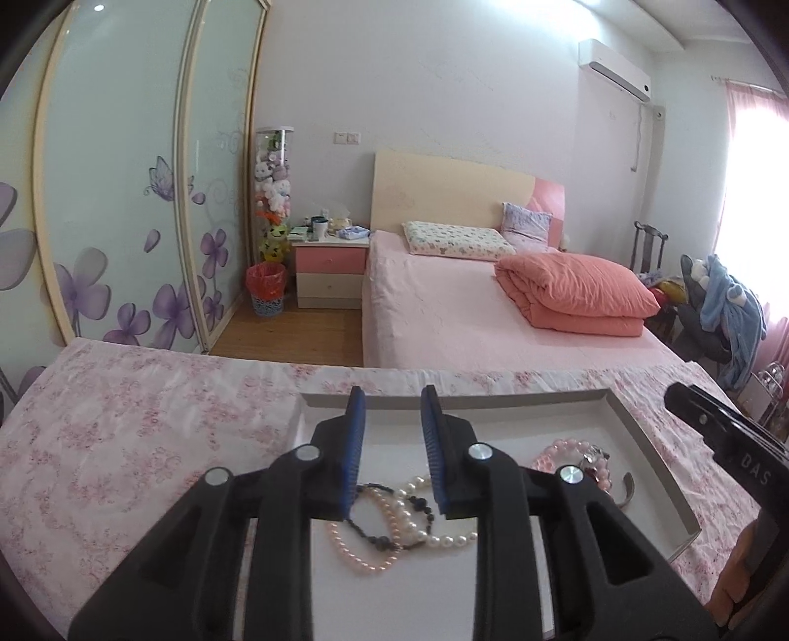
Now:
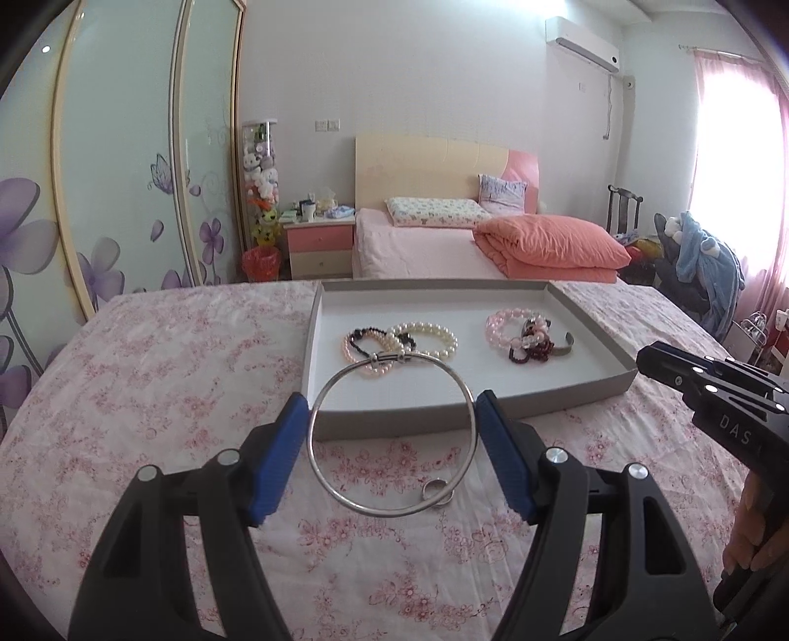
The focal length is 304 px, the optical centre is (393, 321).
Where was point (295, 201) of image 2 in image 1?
[307, 216]
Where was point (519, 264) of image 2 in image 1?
[545, 310]
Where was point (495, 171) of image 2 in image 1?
[520, 200]
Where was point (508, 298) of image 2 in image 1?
[559, 414]
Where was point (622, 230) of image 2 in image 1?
[645, 269]
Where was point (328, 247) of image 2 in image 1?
[338, 270]
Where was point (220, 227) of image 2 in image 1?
[224, 239]
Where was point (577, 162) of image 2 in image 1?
[603, 195]
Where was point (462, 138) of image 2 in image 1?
[488, 162]
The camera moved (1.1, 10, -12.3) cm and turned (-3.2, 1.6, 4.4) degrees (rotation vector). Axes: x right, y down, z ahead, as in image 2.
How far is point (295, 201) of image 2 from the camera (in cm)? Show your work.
Match in image 1: (307, 216)
Lens distortion: too large to triangulate
Depth ≈ 203.8 cm
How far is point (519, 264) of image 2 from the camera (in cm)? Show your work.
Match in image 1: (545, 310)
Lens distortion: too large to triangulate
Depth ≈ 119.0 cm
